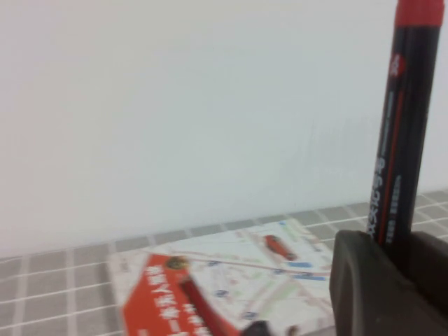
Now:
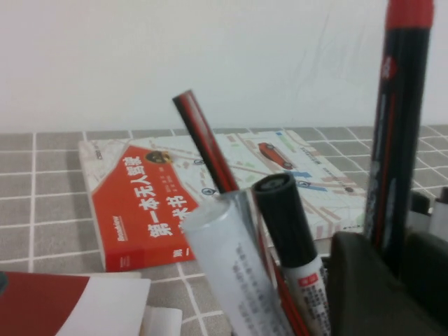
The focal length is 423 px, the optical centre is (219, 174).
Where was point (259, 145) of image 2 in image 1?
[264, 238]
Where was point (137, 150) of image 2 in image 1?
[158, 258]
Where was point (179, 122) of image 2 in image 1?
[192, 221]
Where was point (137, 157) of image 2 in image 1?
[158, 265]
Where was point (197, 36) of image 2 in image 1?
[200, 150]
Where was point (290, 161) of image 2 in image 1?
[293, 251]
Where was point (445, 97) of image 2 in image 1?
[434, 166]
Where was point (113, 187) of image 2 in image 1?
[138, 300]
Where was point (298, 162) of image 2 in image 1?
[300, 251]
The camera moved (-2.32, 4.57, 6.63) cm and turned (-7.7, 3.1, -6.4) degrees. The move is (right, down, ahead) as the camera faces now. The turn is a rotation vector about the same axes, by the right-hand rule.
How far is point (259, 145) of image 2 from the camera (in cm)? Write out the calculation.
In image 1: (264, 238)
Lens distortion: small
Corrected for the turn = (264, 238) rotated by (7.7, -3.1, 6.4) degrees = (236, 184)
Disparity in y = 184 - 145 = 39 px
Pixels from centre = 184 - 174 = 10 px
Depth = (focal length * move down - pixels from centre * move ahead) / disparity = (423 * 4.57 - 10 * 6.63) / 39 = (1933.11 - 66.3) / 39 = 1866.81 / 39 = 47.9 cm
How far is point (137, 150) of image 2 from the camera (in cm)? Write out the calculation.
In image 1: (158, 258)
Lens distortion: small
Corrected for the turn = (158, 258) rotated by (7.7, -3.1, 6.4) degrees = (130, 192)
Disparity in y = 192 - 150 = 42 px
Pixels from centre = 192 - 174 = 18 px
Depth = (focal length * move down - pixels from centre * move ahead) / disparity = (423 * 4.57 - 18 * 6.63) / 42 = (1933.11 - 119.34) / 42 = 1813.77 / 42 = 43.2 cm
